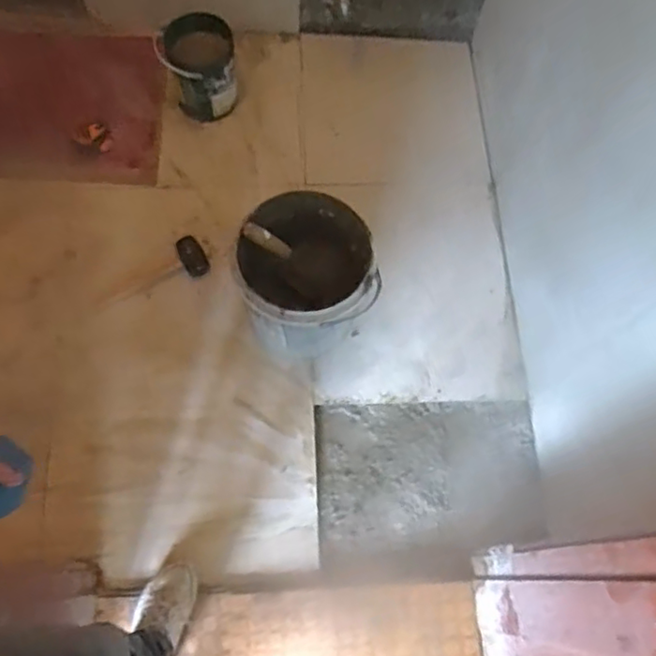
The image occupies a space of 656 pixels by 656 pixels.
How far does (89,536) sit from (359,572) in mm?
592

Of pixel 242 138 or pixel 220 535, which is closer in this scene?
pixel 220 535

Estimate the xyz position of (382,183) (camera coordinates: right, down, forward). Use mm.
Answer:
(145, -387, 1726)

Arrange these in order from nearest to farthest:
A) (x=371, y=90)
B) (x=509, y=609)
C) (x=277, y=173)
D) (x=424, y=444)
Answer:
(x=509, y=609) → (x=424, y=444) → (x=277, y=173) → (x=371, y=90)

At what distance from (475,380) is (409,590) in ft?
1.688

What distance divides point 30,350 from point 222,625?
75.5 cm

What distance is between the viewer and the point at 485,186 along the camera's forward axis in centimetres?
167.7

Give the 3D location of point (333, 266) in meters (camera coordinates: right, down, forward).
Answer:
(0.009, -0.139, 1.467)

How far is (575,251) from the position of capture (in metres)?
1.460

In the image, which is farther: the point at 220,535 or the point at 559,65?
the point at 559,65

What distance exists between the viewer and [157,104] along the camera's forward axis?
69.14 inches

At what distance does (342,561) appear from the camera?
4.534 feet

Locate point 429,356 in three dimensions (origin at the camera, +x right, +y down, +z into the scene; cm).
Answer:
(24.2, 7.2, 151.7)

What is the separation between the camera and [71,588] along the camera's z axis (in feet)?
3.595

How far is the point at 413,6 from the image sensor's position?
1747 millimetres

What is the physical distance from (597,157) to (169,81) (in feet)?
3.648

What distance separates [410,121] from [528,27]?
362 mm

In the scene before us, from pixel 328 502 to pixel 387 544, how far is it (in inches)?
6.31

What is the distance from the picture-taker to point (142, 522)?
1.336 m

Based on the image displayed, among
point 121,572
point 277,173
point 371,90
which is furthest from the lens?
point 371,90

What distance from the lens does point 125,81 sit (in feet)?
5.727

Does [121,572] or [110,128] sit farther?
[110,128]

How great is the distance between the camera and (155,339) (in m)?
1.481
